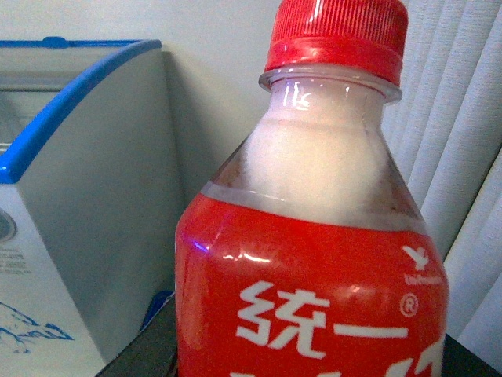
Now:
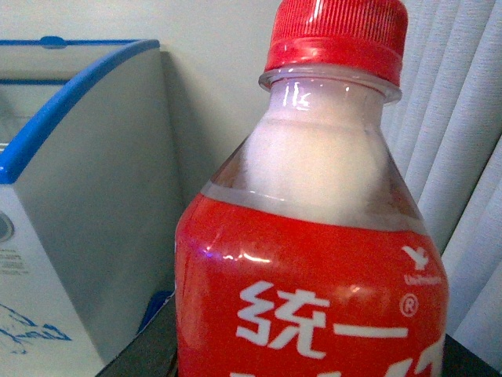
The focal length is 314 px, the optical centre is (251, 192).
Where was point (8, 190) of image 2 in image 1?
[10, 189]
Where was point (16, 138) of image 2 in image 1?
[19, 138]
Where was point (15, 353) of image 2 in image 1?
[17, 353]
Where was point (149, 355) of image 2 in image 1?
on the gripper
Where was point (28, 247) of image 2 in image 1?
[30, 247]
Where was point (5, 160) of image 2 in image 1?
[8, 160]
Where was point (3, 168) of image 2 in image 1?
[6, 168]
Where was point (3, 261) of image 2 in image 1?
[6, 260]
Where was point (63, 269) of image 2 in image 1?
[65, 269]
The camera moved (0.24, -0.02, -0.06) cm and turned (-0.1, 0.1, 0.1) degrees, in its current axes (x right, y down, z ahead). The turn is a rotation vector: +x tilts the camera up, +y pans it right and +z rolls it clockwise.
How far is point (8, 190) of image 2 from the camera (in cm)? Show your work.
Same point in image 1: (10, 189)
Lens distortion: small
Without the rotation = (10, 189) rotated by (0.1, -0.1, -0.1) degrees = (9, 189)
Parallax in x = 9 - 8 = 1 px, too small to triangulate
Estimated depth ~ 33.4 cm
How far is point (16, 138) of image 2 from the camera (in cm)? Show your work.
Same point in image 1: (19, 138)
Lens distortion: small
Without the rotation = (19, 138) rotated by (0.1, -0.1, -0.1) degrees = (18, 138)
Parallax in x = 18 - 16 = 2 px, too small to triangulate
Estimated depth ~ 35.0 cm
